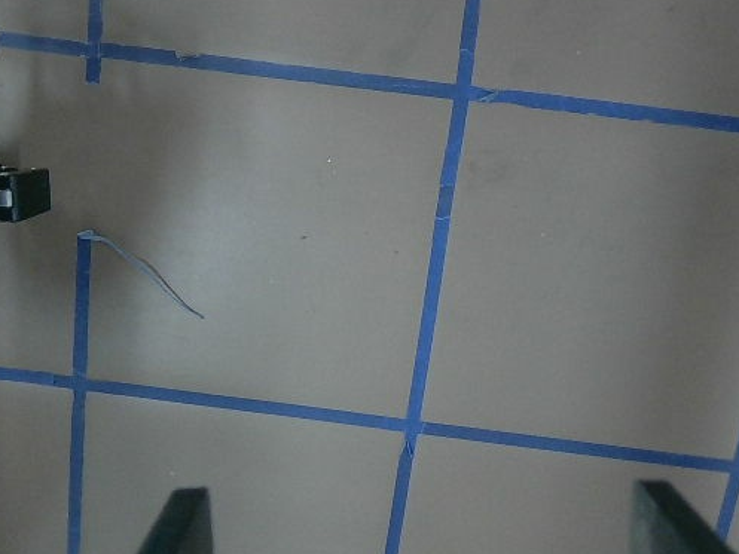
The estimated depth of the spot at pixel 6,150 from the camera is 18.5 in.
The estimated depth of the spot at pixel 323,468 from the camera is 20.5 in.
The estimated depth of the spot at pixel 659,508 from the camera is 5.3 in.
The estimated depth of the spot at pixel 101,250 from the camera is 19.1 in.
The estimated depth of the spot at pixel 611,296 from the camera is 18.9 in.
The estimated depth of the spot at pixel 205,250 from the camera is 19.0 in.
